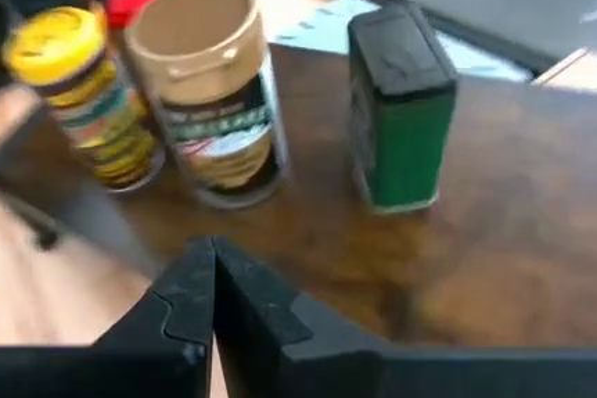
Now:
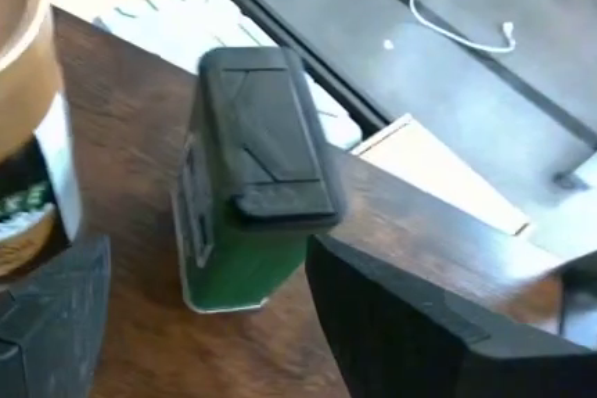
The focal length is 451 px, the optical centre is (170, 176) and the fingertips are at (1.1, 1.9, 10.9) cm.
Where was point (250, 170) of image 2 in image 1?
[389, 75]
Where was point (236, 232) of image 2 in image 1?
[385, 109]
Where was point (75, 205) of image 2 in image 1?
[284, 153]
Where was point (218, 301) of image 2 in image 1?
[391, 192]
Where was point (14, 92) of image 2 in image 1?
[250, 43]
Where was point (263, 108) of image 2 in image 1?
[395, 38]
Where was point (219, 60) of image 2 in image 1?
[359, 21]
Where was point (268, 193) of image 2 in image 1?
[401, 81]
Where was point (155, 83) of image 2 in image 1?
[321, 67]
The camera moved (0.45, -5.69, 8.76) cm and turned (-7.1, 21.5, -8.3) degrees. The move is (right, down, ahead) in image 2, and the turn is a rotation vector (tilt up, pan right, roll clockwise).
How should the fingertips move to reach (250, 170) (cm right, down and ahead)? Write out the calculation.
Same point in image 1: (389, 75)
Lens distortion: small
Corrected for the turn = (389, 75) rotated by (7.1, -21.5, 8.3) degrees = (223, 47)
Shift in y = 47 − 170 = -123 px
Pixels from centre = 47 − 176 = -129 px
Depth = (focal length × move down − pixels from centre × move ahead) ÷ shift = (451 × (-5.69) − (-129) × 8.76) ÷ (-123) = (-2566.19 − (-1130.04)) ÷ (-123) = -1436.15 ÷ (-123) = 11.7 cm
Right of the camera = (x − centre x) × depth ÷ focal length = (250 − 170) × 11.7 ÷ 451 = 2.1 cm
Down from the camera = (y − centre y) × depth ÷ focal length = (170 − 176) × 11.7 ÷ 451 = -0.2 cm
From the fingertips = (right, down, depth) − fingertips = (2.1, -0.2, 11.7) − (1.1, 1.9, 10.9) = (1.0, -2.1, 0.8) cm
Would closing now pinch that exact spot? maybe
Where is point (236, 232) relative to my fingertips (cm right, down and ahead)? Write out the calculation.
Same point in image 1: (385, 109)
Lens distortion: small
Corrected for the turn = (385, 109) rotated by (7.1, -21.5, 8.3) degrees = (215, 78)
Shift in y = 78 − 232 = -154 px
Pixels from centre = 78 − 176 = -98 px
Depth = (focal length × move down − pixels from centre × move ahead) ÷ shift = (451 × (-5.69) − (-98) × 8.76) ÷ (-154) = (-2566.19 − (-858.48)) ÷ (-154) = -1707.71 ÷ (-154) = 11.1 cm
Right of the camera = (x − centre x) × depth ÷ focal length = (236 − 170) × 11.1 ÷ 451 = 1.6 cm
Down from the camera = (y − centre y) × depth ÷ focal length = (232 − 176) × 11.1 ÷ 451 = 1.4 cm
From the fingertips = (right, down, depth) − fingertips = (1.6, 1.4, 11.1) − (1.1, 1.9, 10.9) = (0.5, -0.5, 0.2) cm
Would closing now pinch that exact spot? yes
